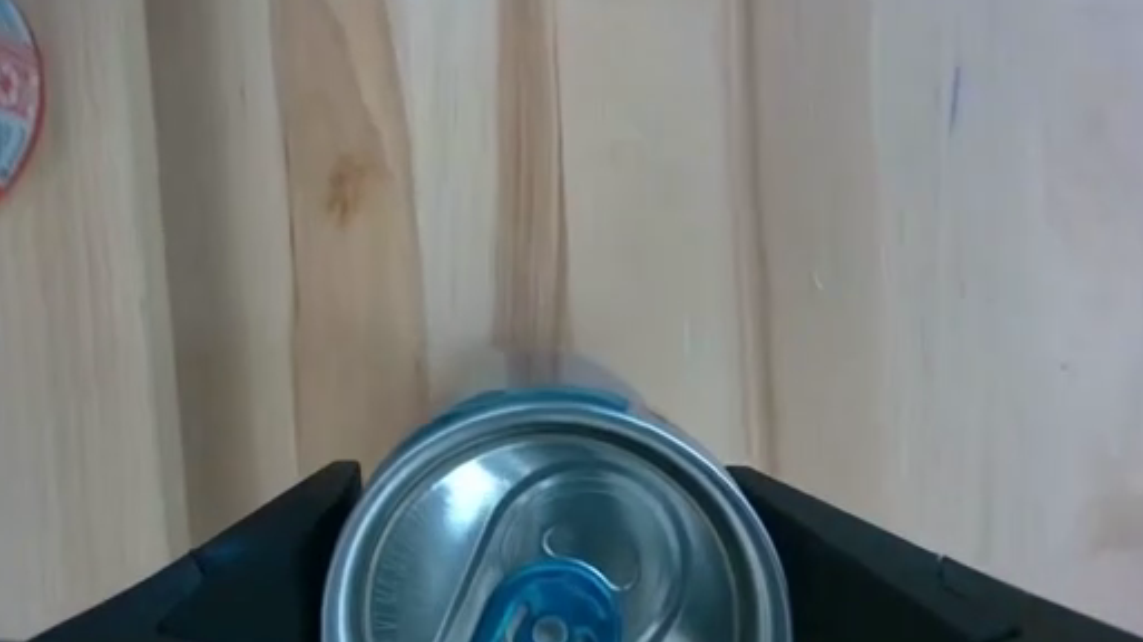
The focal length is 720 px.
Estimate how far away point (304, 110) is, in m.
0.22
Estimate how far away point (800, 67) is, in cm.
20.4
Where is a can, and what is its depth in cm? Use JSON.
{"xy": [560, 607], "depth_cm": 8.0}
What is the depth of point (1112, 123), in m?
0.20
